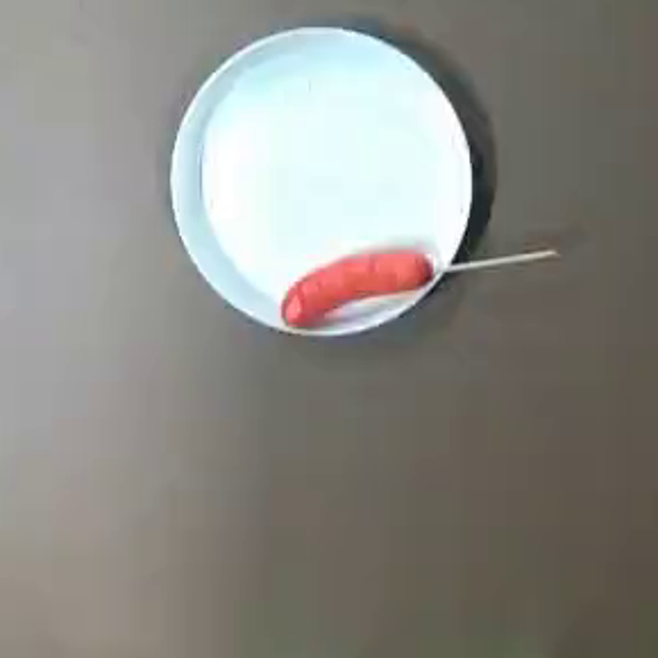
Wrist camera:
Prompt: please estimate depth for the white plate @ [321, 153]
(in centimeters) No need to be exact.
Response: 54

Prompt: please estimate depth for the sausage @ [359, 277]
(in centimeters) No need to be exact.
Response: 54

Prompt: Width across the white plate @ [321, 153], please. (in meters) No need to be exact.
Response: 0.18

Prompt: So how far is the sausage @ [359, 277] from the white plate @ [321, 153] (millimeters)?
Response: 81

